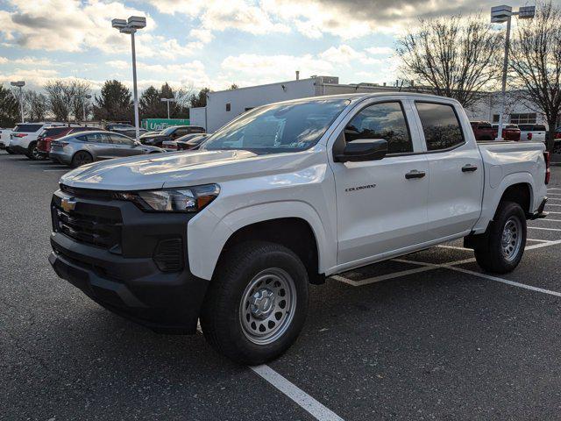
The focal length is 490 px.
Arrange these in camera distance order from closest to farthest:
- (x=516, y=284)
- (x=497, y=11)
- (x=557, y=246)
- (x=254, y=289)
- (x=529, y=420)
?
(x=529, y=420), (x=254, y=289), (x=516, y=284), (x=557, y=246), (x=497, y=11)

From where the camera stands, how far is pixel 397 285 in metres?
5.19

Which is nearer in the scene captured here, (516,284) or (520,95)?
(516,284)

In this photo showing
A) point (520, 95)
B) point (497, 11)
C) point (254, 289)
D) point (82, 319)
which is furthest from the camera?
point (520, 95)

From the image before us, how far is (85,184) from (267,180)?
1.21 m

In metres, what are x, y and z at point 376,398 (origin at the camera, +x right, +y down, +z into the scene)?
(0.59, 1.16, 2.98)

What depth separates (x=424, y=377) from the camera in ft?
10.6

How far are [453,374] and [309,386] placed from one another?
39.0 inches

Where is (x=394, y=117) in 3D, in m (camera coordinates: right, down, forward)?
(1.04, -0.84, 4.42)

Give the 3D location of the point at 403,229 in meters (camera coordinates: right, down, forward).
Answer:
(1.07, 0.16, 4.22)

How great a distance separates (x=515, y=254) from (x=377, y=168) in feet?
8.97

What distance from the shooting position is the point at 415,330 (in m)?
4.01

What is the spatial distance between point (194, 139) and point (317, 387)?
1782 cm

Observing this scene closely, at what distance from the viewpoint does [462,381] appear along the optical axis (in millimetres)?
3197

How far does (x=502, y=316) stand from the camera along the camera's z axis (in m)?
4.32

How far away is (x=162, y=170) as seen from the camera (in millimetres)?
3129

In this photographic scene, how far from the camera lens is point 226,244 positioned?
3.20m

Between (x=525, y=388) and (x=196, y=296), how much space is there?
2169 mm

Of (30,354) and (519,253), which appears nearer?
(30,354)

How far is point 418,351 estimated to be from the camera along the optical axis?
3.62 m

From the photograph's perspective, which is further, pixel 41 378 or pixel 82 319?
pixel 82 319

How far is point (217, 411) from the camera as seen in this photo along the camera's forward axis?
2852 mm

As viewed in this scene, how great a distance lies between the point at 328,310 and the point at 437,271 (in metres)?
1.91
